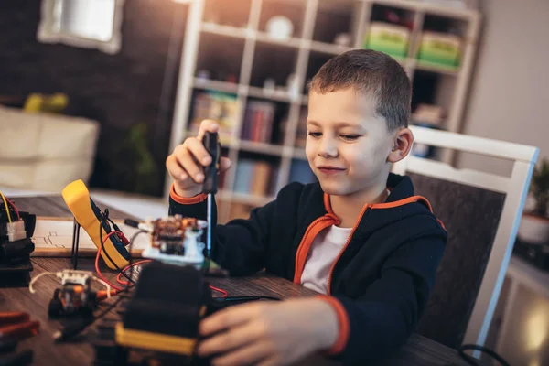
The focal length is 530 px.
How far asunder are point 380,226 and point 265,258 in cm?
29

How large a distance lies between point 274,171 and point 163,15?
1656mm

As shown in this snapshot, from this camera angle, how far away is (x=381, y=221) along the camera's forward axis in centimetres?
101

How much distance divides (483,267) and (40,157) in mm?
3119

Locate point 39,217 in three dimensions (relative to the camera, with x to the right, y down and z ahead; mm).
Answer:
(-519, 76, 1162)

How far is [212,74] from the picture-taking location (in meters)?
4.23

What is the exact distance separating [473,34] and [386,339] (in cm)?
371

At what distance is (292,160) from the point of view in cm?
409

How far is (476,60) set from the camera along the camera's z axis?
3984 millimetres

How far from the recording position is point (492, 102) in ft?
11.9

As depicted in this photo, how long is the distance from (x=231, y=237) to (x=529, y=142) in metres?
2.51

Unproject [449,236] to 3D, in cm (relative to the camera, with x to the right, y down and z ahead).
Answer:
(45, 14, 136)

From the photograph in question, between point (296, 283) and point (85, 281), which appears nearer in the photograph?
point (85, 281)

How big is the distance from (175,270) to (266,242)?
1.84 ft

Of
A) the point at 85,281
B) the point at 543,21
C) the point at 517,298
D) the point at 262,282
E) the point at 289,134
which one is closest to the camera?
the point at 85,281

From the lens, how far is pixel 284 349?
55 cm

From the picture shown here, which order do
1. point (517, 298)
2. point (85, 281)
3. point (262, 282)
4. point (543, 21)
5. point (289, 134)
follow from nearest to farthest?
point (85, 281), point (262, 282), point (517, 298), point (543, 21), point (289, 134)

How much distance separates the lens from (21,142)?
11.5ft

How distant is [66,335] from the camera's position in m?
0.64

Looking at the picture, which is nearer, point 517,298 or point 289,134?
point 517,298

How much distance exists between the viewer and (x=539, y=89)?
305cm

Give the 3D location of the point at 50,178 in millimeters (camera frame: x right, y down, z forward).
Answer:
(-1489, -27, 3496)

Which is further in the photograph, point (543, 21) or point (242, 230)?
point (543, 21)
